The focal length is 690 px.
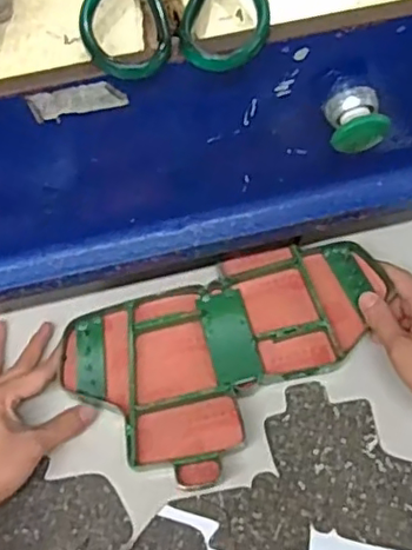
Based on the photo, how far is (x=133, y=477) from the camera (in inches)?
23.73

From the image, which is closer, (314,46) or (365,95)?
(314,46)

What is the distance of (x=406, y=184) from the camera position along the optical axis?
55.5cm

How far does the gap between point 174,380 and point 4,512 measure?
176 mm

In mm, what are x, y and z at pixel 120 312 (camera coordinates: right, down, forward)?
(-77, 33, 632)

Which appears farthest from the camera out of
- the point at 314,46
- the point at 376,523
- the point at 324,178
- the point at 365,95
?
the point at 376,523

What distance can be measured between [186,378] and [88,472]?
0.373ft

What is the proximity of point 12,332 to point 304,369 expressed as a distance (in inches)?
10.54

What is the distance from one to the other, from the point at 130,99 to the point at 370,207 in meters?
0.249

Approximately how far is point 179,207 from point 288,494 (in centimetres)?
25.6

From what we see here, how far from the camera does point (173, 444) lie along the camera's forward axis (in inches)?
22.85

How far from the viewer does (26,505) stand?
598 millimetres

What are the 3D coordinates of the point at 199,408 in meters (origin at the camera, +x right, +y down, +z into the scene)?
(-0.005, 0.110, 0.591)

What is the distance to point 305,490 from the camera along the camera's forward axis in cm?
59.7

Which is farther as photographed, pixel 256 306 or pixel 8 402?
pixel 256 306

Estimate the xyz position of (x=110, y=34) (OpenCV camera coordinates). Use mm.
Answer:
(-56, -139, 388)

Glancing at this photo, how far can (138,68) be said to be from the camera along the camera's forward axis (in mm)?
364

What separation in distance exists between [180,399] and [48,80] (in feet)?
1.029

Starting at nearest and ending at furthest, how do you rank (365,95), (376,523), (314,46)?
1. (314,46)
2. (365,95)
3. (376,523)

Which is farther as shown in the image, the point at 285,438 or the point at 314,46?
the point at 285,438

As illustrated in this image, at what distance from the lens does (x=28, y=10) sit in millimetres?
395

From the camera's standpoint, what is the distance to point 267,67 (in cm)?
39.0

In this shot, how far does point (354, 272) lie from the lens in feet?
2.078
